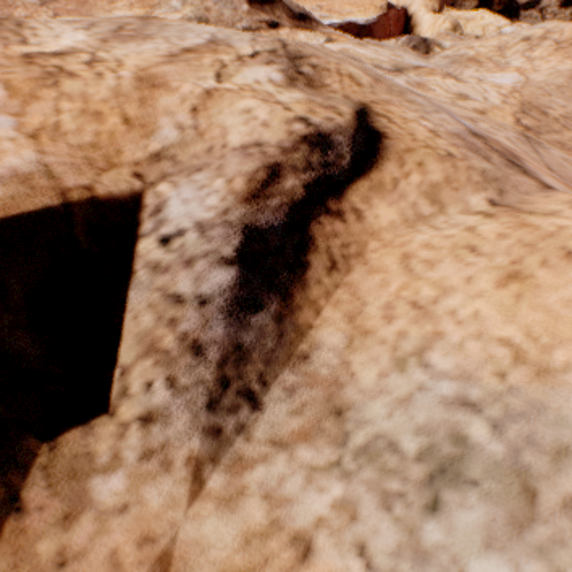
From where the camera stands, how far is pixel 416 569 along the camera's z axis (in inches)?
124

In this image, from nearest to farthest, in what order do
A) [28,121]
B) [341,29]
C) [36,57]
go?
[28,121] → [36,57] → [341,29]

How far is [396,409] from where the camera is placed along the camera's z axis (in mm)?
3825

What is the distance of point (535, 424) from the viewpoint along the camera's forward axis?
11.1ft

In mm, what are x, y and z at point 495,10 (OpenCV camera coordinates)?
(21880, -28772, 53428)

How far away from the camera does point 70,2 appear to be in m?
21.6

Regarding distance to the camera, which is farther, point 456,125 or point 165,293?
point 456,125

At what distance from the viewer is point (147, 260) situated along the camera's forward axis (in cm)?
456

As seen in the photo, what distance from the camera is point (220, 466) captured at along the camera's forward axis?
3.72 meters

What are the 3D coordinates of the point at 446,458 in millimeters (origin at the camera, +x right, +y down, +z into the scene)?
(1092, 1164, 3492)

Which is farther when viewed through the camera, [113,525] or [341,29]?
[341,29]

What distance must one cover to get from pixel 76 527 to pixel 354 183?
371 centimetres

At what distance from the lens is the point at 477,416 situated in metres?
3.57

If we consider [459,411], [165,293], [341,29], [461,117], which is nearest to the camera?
[459,411]

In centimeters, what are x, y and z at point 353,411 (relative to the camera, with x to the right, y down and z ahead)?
(52, 96, 396)

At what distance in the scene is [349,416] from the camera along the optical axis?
394cm

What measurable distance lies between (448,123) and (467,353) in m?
3.38

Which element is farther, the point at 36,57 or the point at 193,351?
the point at 36,57

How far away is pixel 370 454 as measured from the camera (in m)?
3.71

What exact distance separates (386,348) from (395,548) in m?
1.46

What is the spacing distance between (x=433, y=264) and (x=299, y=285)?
1.17 m

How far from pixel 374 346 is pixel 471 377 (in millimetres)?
798

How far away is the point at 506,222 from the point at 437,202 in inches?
28.4
